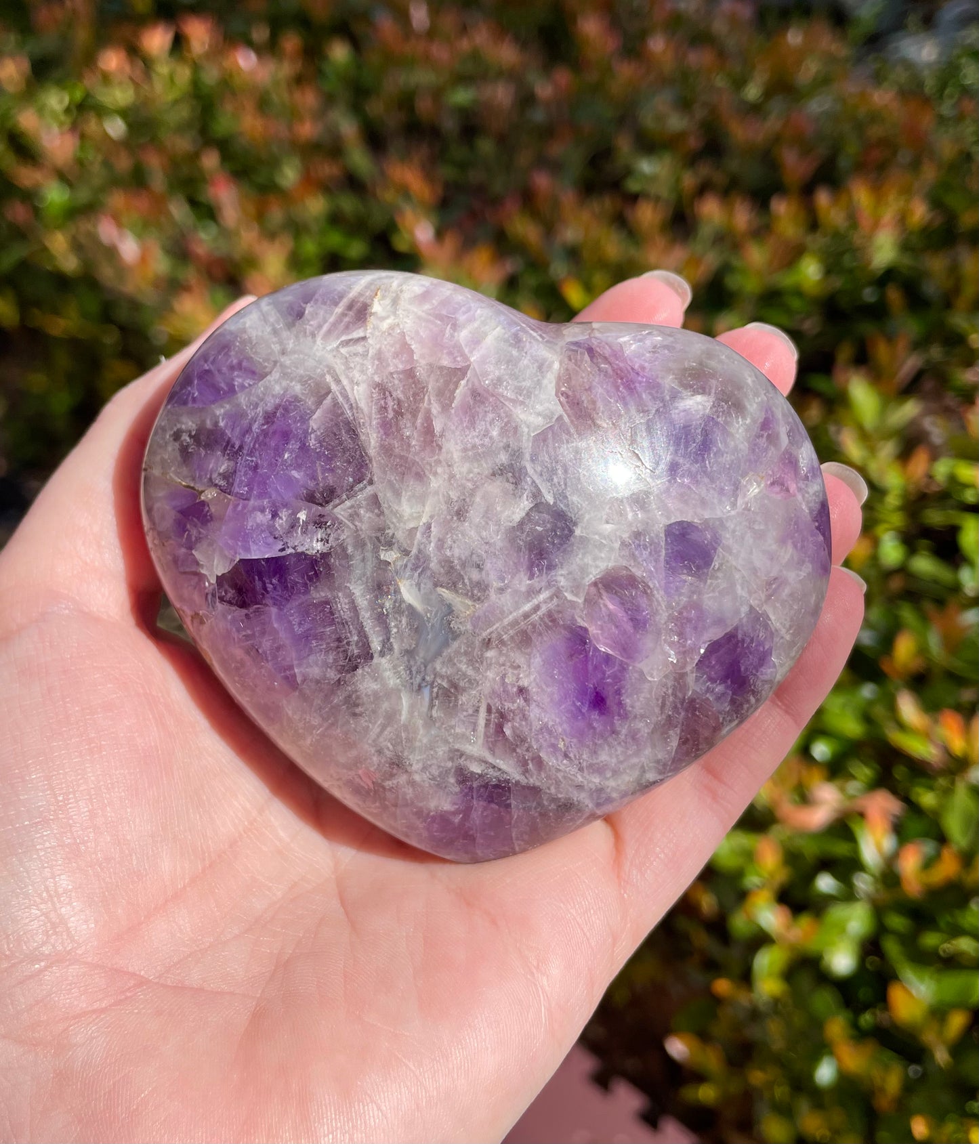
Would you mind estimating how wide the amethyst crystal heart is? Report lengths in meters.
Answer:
0.094 metres
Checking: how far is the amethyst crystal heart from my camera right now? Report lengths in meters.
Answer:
0.197 metres
